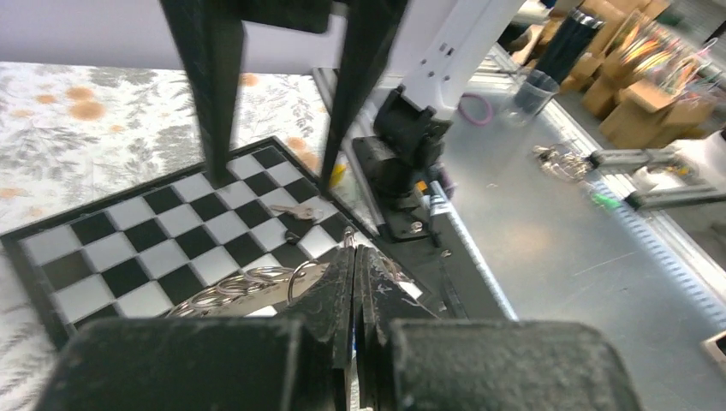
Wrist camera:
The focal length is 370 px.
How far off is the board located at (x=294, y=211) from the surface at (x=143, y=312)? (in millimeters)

Best guess: 188 millimeters.

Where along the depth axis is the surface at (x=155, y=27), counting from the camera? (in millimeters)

Around 572 millimeters.

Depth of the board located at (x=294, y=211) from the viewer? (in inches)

Around 17.7 inches.

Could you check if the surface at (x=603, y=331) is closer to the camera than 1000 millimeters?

Yes.

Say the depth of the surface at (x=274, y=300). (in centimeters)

That's 37.3 centimeters.

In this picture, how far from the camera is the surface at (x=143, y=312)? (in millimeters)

Estimated at 334 millimeters.

